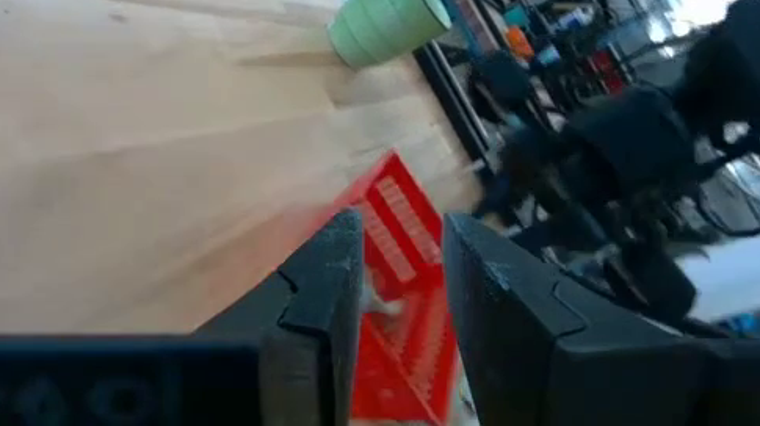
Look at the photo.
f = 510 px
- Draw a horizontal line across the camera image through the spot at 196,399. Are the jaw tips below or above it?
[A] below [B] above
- B
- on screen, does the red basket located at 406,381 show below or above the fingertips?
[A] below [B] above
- A
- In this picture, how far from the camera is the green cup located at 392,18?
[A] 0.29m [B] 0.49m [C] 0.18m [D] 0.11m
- B
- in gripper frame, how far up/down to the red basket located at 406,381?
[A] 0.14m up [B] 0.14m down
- B
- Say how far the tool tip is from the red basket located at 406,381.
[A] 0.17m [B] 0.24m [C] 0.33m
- A
